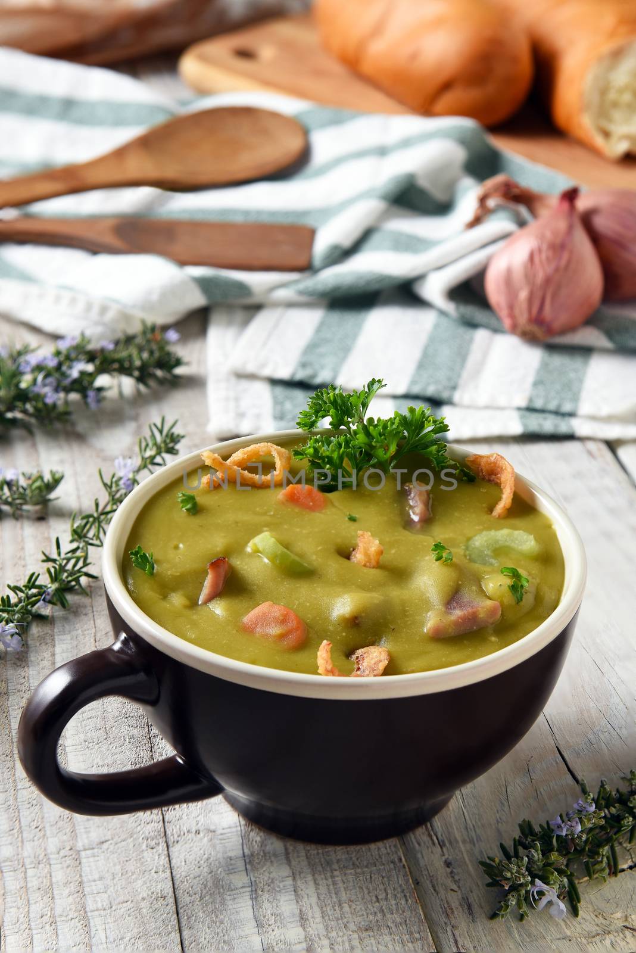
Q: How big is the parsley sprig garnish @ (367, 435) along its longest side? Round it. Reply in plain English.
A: close to 2 inches
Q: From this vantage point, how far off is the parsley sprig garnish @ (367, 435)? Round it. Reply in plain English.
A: 16 inches or so.
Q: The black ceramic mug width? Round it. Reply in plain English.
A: 5 inches
